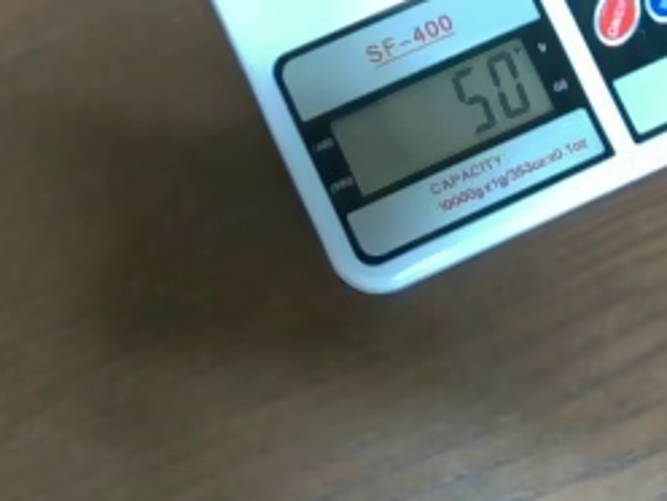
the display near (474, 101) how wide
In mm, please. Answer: approximately 20 millimetres
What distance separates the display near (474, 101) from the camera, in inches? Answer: approximately 8.4 inches
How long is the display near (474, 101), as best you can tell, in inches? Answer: approximately 2.0 inches
